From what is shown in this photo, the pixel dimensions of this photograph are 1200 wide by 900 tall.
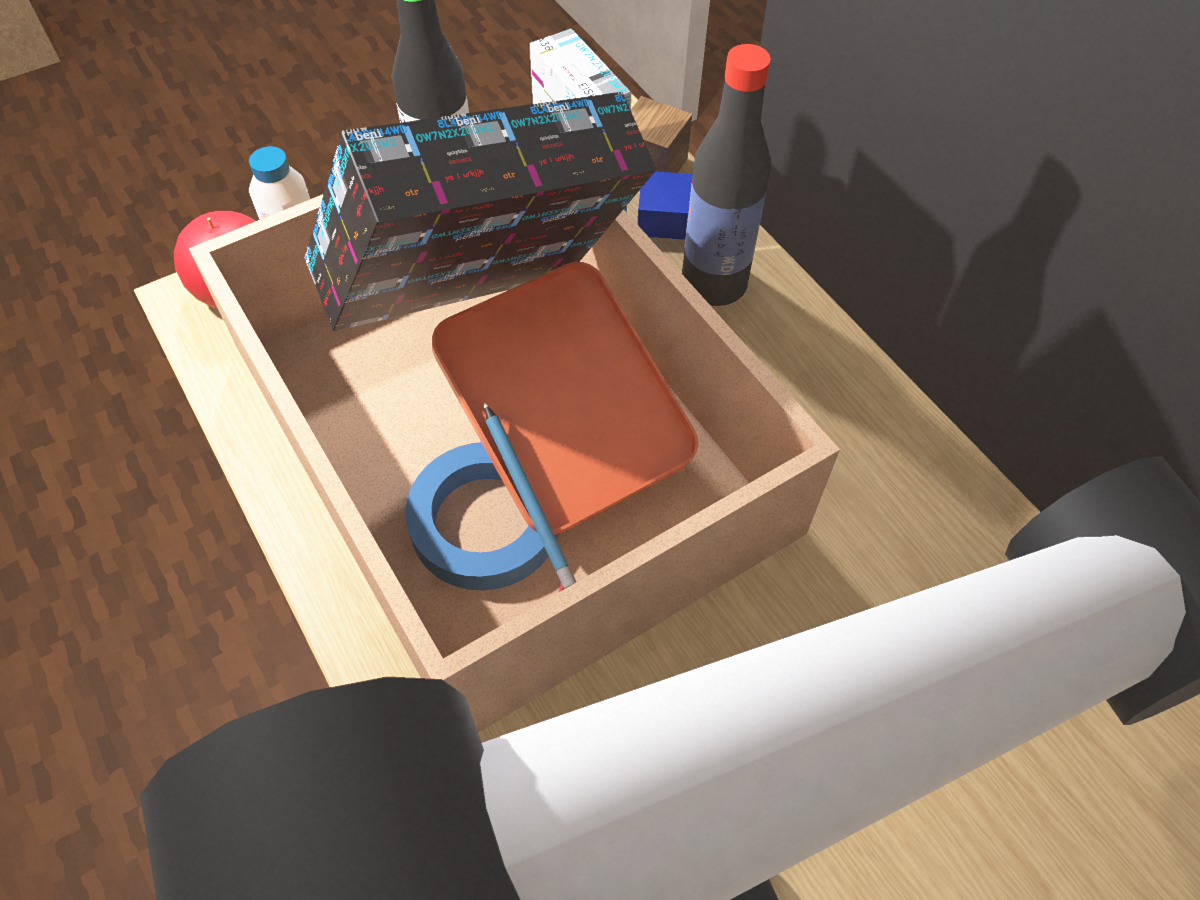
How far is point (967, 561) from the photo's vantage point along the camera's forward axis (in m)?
0.750

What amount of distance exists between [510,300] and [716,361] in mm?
163

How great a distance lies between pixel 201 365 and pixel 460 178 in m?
0.367

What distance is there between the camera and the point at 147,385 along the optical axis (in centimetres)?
195.5

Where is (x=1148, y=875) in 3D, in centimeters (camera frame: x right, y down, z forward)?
(34.7, 26.9, 63.3)

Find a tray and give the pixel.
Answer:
[566, 393]

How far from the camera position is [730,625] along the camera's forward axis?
28.38 inches

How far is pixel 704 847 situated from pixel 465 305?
620mm

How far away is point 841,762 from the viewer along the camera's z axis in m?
0.374

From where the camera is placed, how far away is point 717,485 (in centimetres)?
78.0

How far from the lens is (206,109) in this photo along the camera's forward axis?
2.392 metres

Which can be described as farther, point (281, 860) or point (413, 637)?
point (413, 637)

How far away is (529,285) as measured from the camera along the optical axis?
0.757 meters

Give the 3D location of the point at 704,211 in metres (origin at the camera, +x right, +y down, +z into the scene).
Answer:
(0.083, -0.190, 0.797)

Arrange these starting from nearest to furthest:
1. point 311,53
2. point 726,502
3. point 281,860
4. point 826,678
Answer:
point 281,860, point 826,678, point 726,502, point 311,53

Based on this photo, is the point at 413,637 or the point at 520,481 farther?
the point at 520,481

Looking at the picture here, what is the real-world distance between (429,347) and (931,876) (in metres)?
0.549

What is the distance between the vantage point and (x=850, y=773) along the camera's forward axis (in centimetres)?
37.5
